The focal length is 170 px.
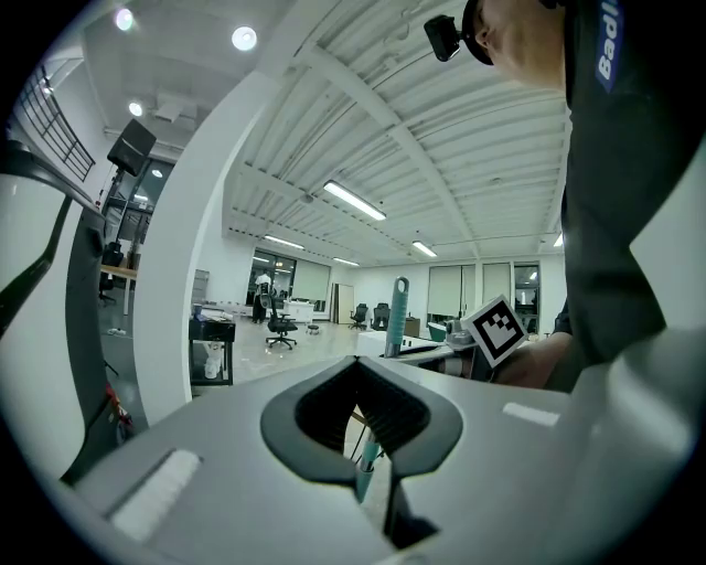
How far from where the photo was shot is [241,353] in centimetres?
232.0

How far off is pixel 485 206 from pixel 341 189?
7.928 ft

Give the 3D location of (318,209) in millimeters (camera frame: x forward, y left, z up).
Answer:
(2843, 663, 1235)

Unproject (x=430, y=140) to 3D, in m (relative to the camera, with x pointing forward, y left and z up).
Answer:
(1.417, -0.827, 1.495)

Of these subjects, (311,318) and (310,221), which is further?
(311,318)

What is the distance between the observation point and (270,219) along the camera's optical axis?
12.719 ft

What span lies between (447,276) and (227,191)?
5.75m

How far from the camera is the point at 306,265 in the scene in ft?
17.38

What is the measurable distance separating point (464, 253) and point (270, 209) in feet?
16.99

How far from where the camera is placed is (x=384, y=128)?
3.974 ft

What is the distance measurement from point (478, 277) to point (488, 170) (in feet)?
11.50

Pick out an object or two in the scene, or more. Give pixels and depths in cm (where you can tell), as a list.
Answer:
- pole (371,450)
- grip (396,316): 21.9 cm

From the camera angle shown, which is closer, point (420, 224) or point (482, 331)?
point (482, 331)

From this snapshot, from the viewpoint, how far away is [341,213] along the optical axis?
319.8 cm

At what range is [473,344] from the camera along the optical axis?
6.61 inches

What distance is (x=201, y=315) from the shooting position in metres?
1.03

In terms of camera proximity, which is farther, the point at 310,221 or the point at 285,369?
the point at 310,221

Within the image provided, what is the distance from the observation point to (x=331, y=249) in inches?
203.50
